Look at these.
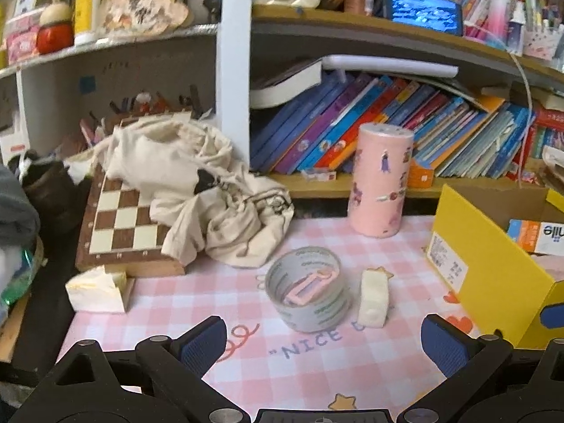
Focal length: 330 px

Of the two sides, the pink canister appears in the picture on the right.
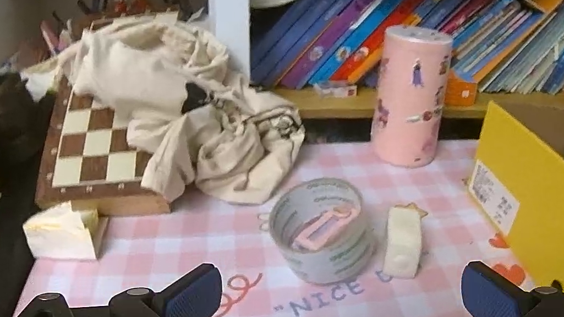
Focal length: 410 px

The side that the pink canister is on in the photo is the right.
